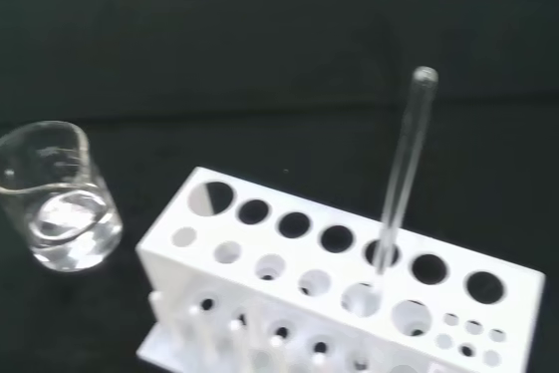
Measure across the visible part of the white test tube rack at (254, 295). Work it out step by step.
Physical size ≈ 23.3 cm
Opposite edges: (145, 270), (533, 270)
Size in pixels = 533 − 145 = 388 px
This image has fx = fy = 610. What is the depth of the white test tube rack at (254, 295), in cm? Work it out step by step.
Depth = focal length × physical size / size in pixels = 610 × 23.3 / 388 = 36.6 cm
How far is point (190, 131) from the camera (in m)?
0.561
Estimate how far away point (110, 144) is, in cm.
55.3
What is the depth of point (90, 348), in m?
0.418
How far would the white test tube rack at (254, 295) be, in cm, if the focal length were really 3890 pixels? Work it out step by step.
Depth = focal length × physical size / size in pixels = 3890 × 23.3 / 388 = 233.6 cm
